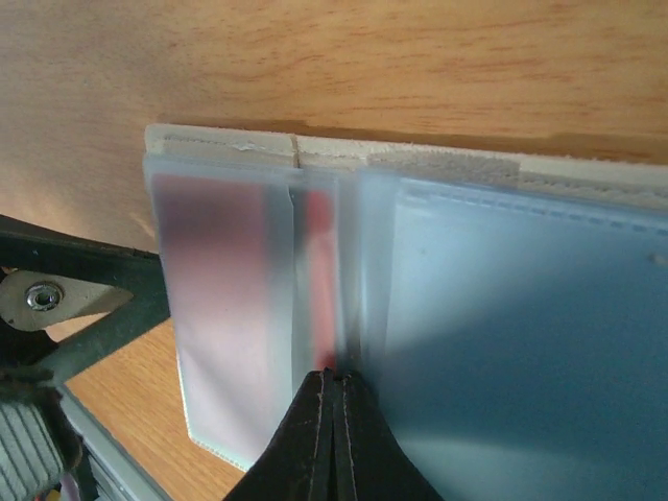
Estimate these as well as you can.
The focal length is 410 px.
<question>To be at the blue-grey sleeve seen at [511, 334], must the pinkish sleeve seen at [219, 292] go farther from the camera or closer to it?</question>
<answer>closer</answer>
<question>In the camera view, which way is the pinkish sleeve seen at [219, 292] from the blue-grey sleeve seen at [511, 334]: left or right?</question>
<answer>left</answer>
